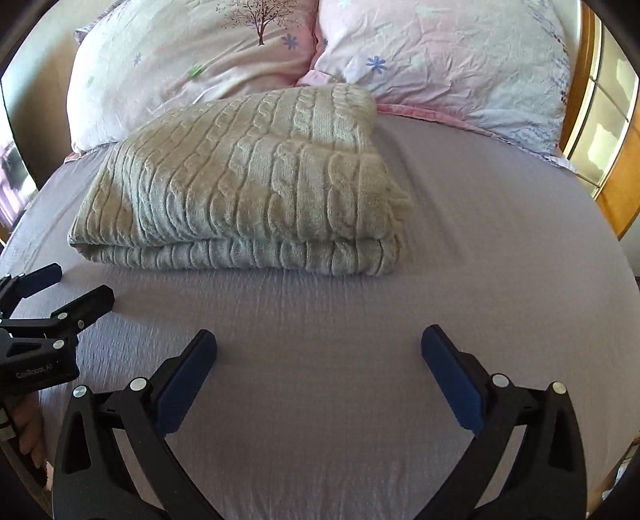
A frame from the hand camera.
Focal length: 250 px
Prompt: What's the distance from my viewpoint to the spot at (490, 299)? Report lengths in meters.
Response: 0.129 m

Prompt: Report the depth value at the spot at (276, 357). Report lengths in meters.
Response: 0.118 m

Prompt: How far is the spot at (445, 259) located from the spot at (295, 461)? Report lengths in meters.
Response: 0.147 m

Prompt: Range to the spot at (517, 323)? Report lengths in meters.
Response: 0.119 m

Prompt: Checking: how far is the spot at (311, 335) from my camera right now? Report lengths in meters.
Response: 0.123 m

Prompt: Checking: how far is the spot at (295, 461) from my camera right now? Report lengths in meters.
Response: 0.089 m

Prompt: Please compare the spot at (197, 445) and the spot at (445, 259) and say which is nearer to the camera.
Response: the spot at (197, 445)

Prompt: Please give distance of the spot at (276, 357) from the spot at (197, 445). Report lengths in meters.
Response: 0.069 m

